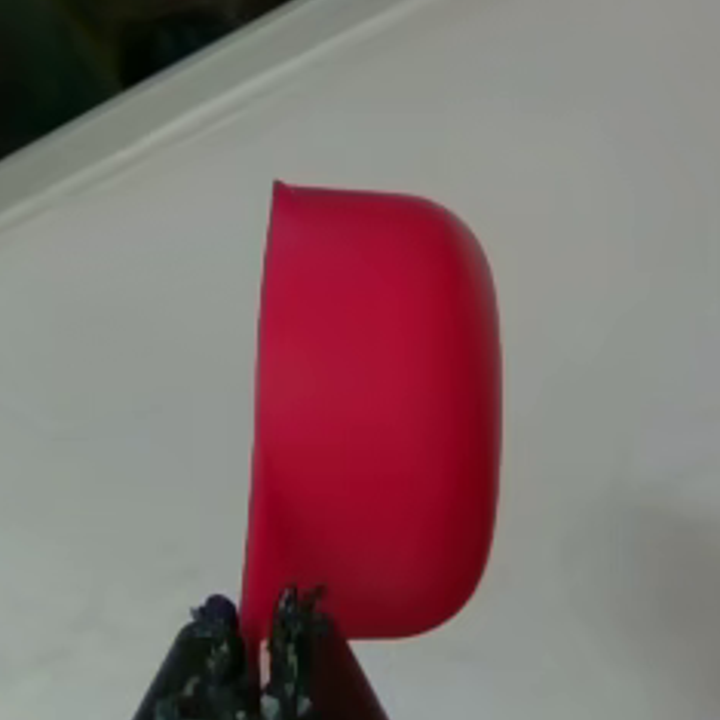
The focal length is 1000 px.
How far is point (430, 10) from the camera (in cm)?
37.6
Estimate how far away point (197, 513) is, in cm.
47.7
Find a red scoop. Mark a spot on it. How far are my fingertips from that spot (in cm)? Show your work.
Where the fingertips would meet: at (237, 715), depth ≈ 9.5 cm
Red scoop: at (375, 494), depth ≈ 10.4 cm
Forward = object depth - fingertip depth = 10.4 - 9.5 = 0.9 cm
Right of the fingertips ≈ 1.4 cm
Down from the fingertips ≈ -2.0 cm
Distance = √(forward² + right² + down²) = √(0.9² + 1.4² + (-2.0)²) = 2.6 cm
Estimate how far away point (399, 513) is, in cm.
10.4
